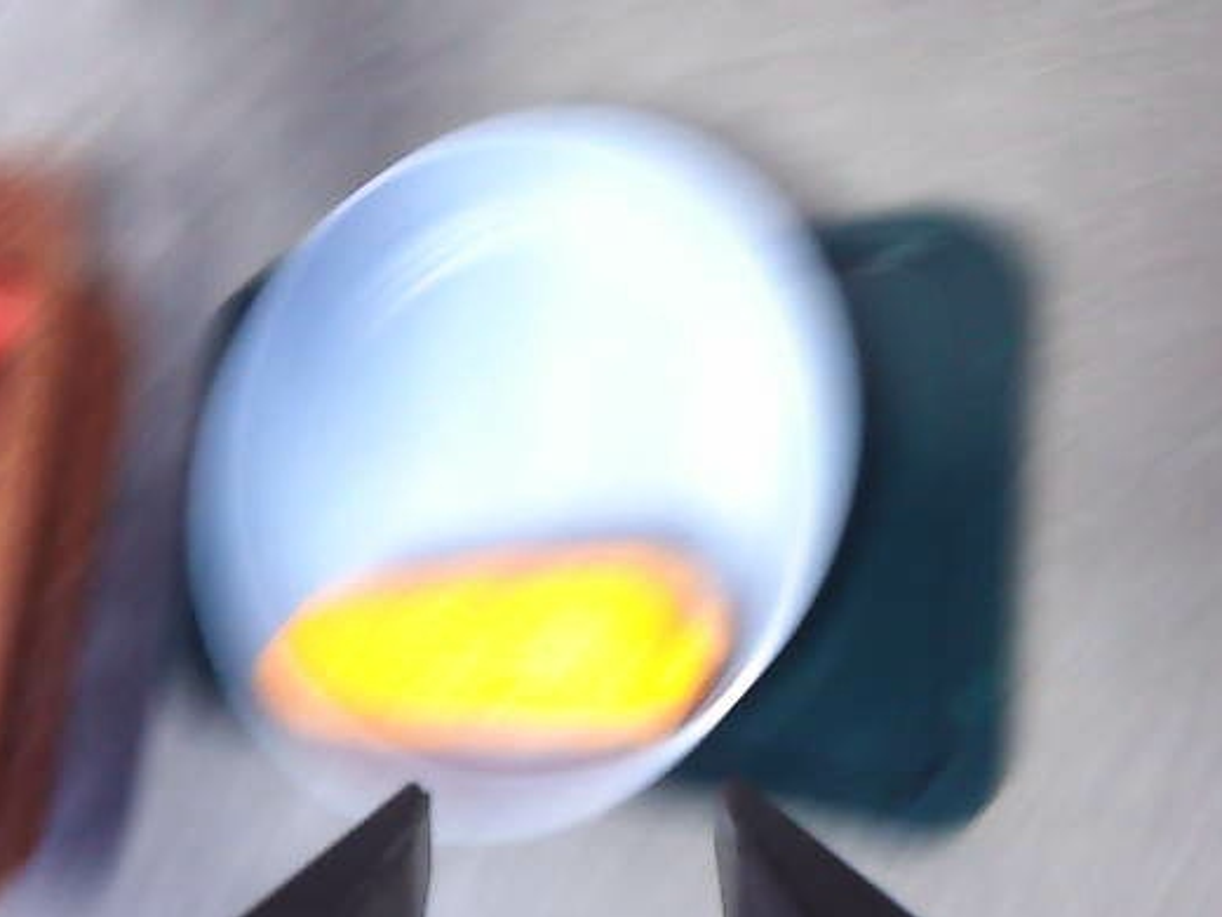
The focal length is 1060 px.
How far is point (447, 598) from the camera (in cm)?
28.1
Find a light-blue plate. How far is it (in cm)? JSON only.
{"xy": [565, 328], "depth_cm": 31.9}
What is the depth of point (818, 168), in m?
0.30
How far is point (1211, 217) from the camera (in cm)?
25.0
